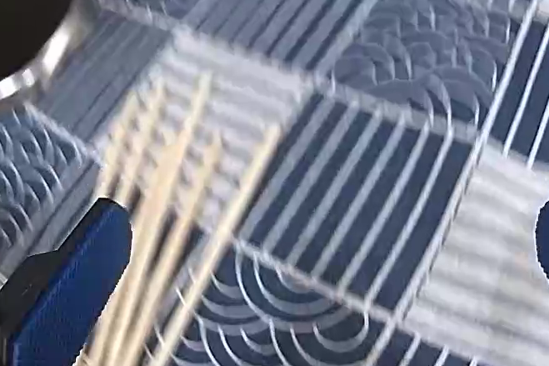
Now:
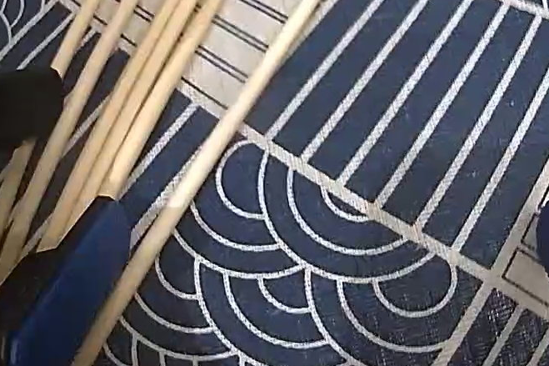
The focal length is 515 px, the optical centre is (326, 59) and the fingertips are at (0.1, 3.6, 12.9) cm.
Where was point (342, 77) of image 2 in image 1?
[288, 195]
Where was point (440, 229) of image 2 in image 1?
[358, 289]
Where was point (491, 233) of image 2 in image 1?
[395, 289]
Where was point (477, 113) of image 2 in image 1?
[381, 209]
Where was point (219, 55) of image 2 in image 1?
[205, 189]
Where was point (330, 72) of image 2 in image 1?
[280, 193]
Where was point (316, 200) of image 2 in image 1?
[274, 280]
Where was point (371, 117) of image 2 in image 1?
[309, 217]
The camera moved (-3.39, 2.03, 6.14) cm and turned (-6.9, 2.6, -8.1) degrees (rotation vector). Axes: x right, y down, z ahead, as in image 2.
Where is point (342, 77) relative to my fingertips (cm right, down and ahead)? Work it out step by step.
Match in image 1: (288, 195)
Lens distortion: small
With the camera's turn undone = (288, 195) rotated by (6.9, -2.6, 8.1) degrees = (251, 123)
Disparity in x = 251 − 342 = -91 px
Pixels from centre = 251 − 326 = -75 px
Depth = (focal length × move right − pixels from centre × move ahead) ÷ disparity = (515 × (-3.39) − (-75) × 6.14) ÷ (-91) = (-1745.85 − (-460.5)) ÷ (-91) = -1285.35 ÷ (-91) = 14.1 cm
Right of the camera = (x − centre x) × depth ÷ focal length = (342 − 326) × 14.1 ÷ 515 = 0.4 cm
Down from the camera = (y − centre y) × depth ÷ focal length = (77 − 59) × 14.1 ÷ 515 = 0.5 cm
From the fingertips = (right, down, depth) − fingertips = (0.4, 0.5, 14.1) − (0.1, 3.6, 12.9) = (0.3, -3.1, 1.2) cm
Would the fingertips close on that exact spot? no
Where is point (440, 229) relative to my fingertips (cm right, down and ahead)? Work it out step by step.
Match in image 1: (358, 289)
Lens distortion: significant, but it mostly cancels in the depth
With the camera's turn undone = (358, 289) rotated by (6.9, -2.6, 8.1) degrees = (307, 219)
Disparity in x = 307 − 440 = -133 px
Pixels from centre = 307 − 326 = -19 px
Depth = (focal length × move right − pixels from centre × move ahead) ÷ disparity = (515 × (-3.39) − (-19) × 6.14) ÷ (-133) = (-1745.85 − (-116.66)) ÷ (-133) = -1629.19 ÷ (-133) = 12.2 cm
Right of the camera ≈ 2.9 cm
Down from the camera ≈ 4.3 cm
From the fingertips = (right, down, depth) − fingertips = (2.9, 4.3, 12.2) − (0.1, 3.6, 12.9) = (2.8, 0.7, -0.7) cm
Would the fingertips close on that exact spot? maybe
